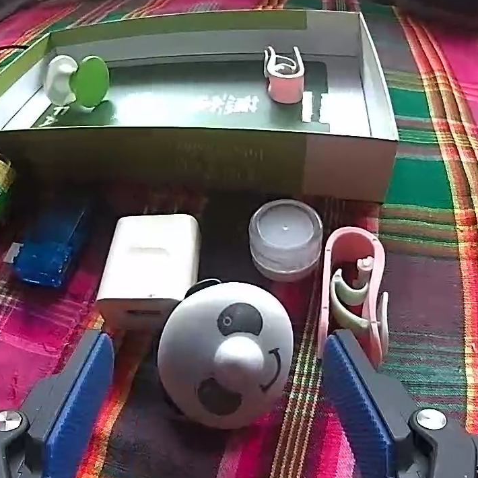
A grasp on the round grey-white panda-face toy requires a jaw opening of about 4.0 cm.
